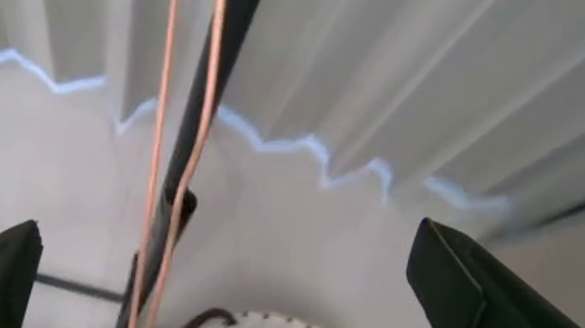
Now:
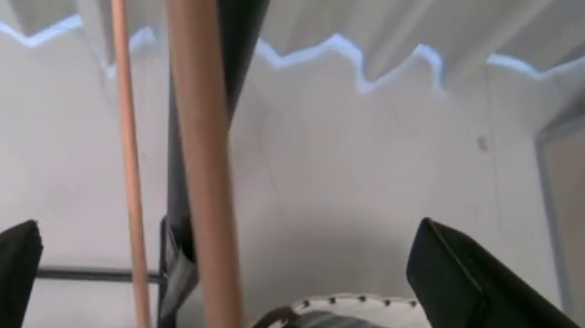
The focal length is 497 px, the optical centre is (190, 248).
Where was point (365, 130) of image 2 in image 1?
[321, 216]
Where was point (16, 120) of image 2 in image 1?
[31, 143]
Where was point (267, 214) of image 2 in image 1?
[226, 267]
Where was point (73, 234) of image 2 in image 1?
[56, 247]
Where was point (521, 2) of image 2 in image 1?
[450, 139]
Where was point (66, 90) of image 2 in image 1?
[80, 129]
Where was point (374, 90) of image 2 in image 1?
[333, 187]
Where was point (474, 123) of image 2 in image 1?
[410, 231]
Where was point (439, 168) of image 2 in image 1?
[376, 261]
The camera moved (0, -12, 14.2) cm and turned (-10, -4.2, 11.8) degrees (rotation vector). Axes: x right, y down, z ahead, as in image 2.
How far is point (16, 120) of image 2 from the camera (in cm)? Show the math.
Same point in image 1: (31, 143)
Lens distortion: small
Without the rotation = (31, 143) rotated by (10, 4.2, -11.8) degrees = (36, 85)
Shift in y = 85 - 120 = -35 px
Pixels from centre = 85 - 248 = -163 px
Depth = (focal length × move down - pixels from centre × move ahead) / shift = (497 × (-12) - (-163) × 14.2) / (-35) = (-5964 - (-2314.6)) / (-35) = -3649.4 / (-35) = 104.3 cm
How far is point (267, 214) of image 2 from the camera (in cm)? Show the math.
Same point in image 1: (226, 267)
Lens distortion: small
Without the rotation = (226, 267) rotated by (10, 4.2, -11.8) degrees = (257, 168)
Shift in y = 168 - 214 = -46 px
Pixels from centre = 168 - 248 = -80 px
Depth = (focal length × move down - pixels from centre × move ahead) / shift = (497 × (-12) - (-80) × 14.2) / (-46) = (-5964 - (-1136)) / (-46) = -4828 / (-46) = 105.0 cm
